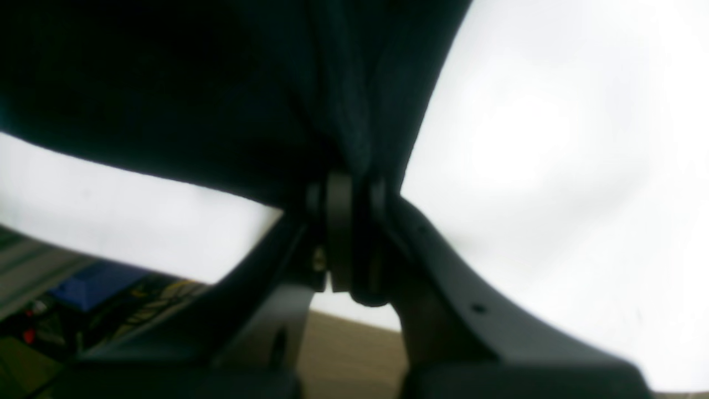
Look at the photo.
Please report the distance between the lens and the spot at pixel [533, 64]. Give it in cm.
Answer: The estimated depth of the spot at pixel [533, 64] from the camera is 11.6 cm.
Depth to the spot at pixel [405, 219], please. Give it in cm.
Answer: Looking through the camera, the spot at pixel [405, 219] is about 8.8 cm away.
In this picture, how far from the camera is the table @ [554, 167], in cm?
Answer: The table @ [554, 167] is at a depth of 12.8 cm.
